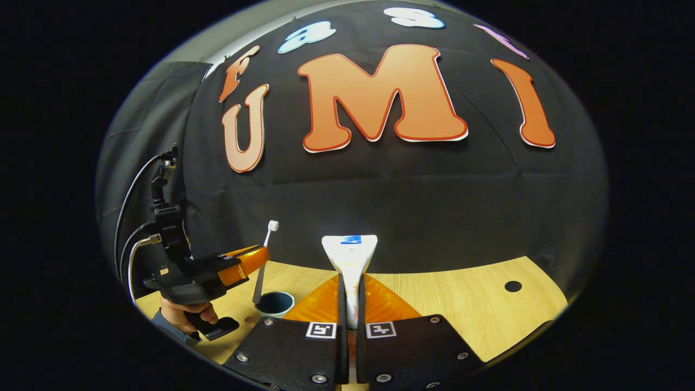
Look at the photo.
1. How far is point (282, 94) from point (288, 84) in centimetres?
3.6 cm
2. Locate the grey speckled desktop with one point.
This photo doesn't show any grey speckled desktop.
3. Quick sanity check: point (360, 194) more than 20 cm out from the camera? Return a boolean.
true
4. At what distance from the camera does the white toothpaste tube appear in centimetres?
14.1 cm
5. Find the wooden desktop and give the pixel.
(466, 303)
